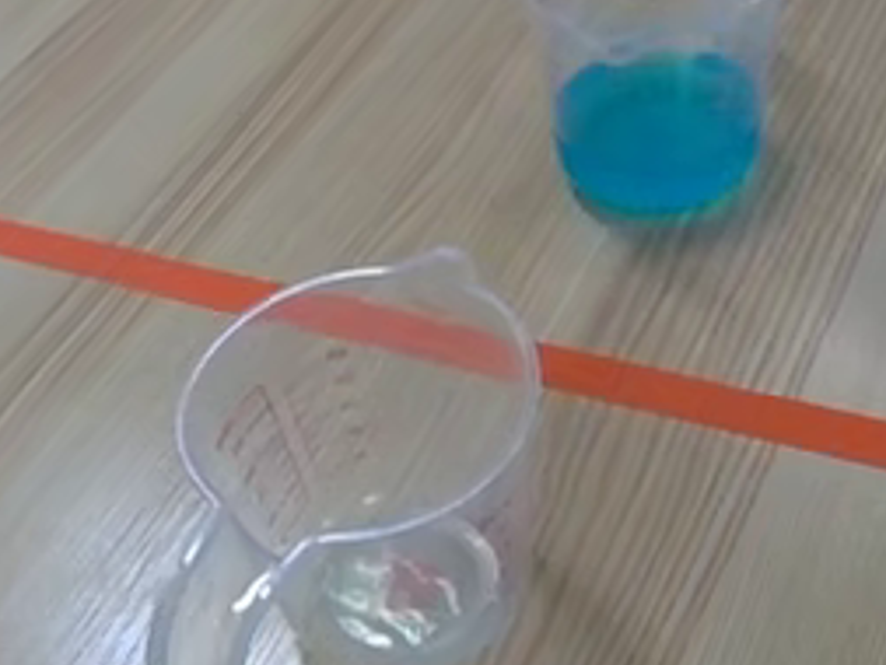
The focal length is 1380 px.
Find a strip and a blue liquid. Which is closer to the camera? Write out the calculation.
Strip: pixel (852, 435), depth ≈ 42.7 cm
Blue liquid: pixel (656, 134), depth ≈ 48.1 cm
Comparison: 42.7 < 48.1
Answer: strip
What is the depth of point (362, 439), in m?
0.42
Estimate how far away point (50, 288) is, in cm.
54.2
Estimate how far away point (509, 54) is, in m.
0.60
